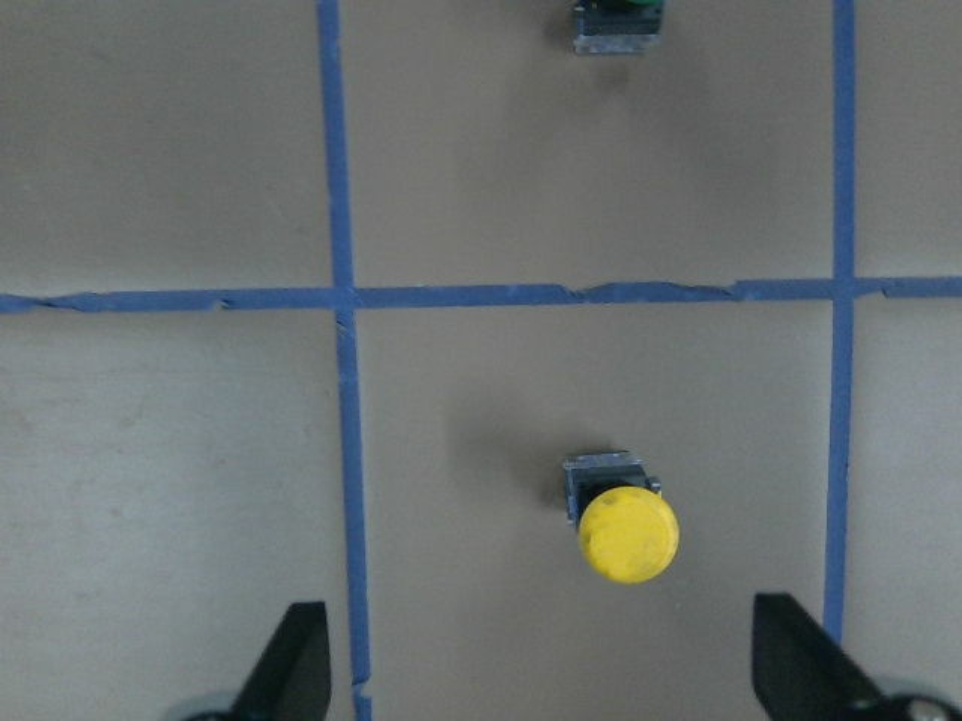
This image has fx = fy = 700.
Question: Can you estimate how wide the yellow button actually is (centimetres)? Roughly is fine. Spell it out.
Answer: Four centimetres

